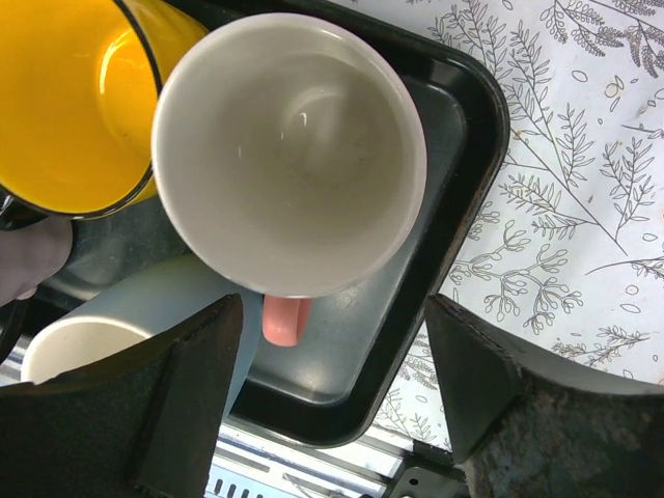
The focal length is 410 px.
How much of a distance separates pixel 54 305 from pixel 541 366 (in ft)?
0.995

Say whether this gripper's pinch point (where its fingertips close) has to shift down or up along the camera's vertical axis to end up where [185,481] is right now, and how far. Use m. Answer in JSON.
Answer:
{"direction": "down", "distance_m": 0.034}

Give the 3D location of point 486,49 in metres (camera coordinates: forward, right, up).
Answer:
(0.190, 0.071, 0.096)

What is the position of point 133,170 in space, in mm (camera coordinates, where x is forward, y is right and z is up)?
(206, -103, 42)

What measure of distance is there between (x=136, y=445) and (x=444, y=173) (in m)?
0.183

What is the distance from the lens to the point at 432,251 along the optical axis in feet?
0.709

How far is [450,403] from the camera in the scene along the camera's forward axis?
0.388 ft

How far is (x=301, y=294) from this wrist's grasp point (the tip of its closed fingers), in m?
0.022

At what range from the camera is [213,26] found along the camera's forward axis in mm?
201

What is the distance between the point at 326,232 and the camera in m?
0.161

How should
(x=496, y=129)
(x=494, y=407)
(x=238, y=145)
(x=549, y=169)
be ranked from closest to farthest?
(x=494, y=407) → (x=238, y=145) → (x=496, y=129) → (x=549, y=169)

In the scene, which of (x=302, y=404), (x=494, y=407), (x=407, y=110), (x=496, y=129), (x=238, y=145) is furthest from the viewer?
(x=302, y=404)

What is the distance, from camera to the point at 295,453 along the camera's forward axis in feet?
0.967

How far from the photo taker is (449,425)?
0.120m

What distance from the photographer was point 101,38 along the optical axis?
0.648 ft

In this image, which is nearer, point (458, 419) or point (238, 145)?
point (458, 419)

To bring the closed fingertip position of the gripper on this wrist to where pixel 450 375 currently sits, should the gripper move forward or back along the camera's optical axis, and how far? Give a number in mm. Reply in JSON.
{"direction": "back", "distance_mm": 32}

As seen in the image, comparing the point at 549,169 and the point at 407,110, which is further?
the point at 549,169

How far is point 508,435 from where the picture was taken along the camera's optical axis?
79 millimetres

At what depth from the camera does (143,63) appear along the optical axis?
0.206m

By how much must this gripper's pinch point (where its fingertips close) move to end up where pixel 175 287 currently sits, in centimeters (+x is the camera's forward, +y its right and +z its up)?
(2.7, -6.9, 0.4)

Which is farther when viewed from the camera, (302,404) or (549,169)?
(302,404)

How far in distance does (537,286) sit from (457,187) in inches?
3.01

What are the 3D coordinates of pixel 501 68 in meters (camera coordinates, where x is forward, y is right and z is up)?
(0.192, 0.079, 0.088)

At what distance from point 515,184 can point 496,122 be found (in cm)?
4.2

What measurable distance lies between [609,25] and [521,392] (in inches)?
7.42

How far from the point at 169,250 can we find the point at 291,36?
0.573 ft
